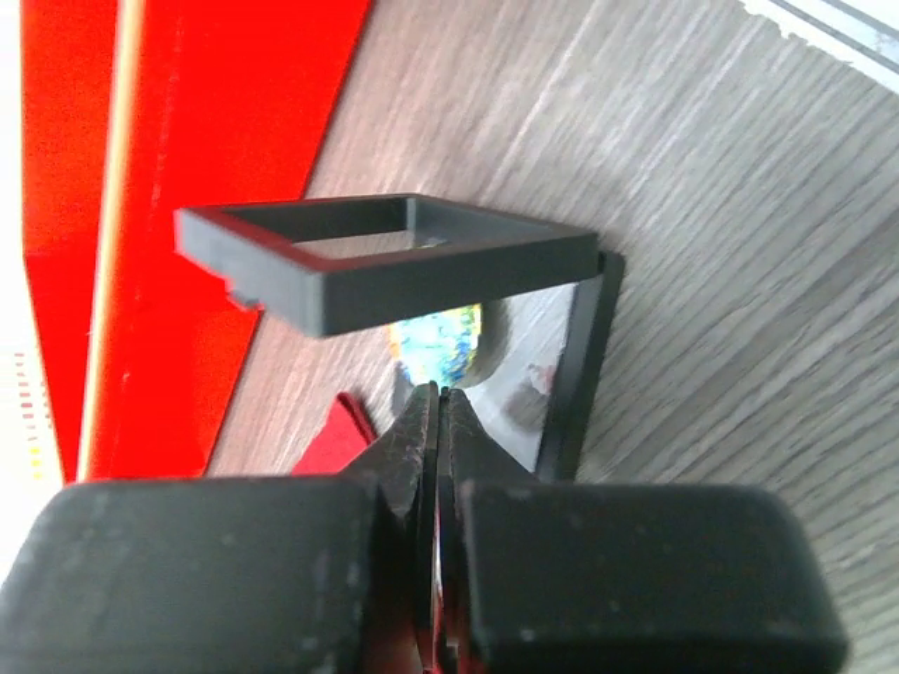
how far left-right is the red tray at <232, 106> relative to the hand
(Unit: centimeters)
Left 7.0 cm.

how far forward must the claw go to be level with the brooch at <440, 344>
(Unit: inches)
Approximately 0.7 in.

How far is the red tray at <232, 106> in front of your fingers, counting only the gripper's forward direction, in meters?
Approximately 0.093 m.

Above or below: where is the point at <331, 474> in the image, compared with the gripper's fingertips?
Below.

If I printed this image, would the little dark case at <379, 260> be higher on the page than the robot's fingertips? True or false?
True.

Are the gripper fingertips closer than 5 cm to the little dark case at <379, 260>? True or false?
False.

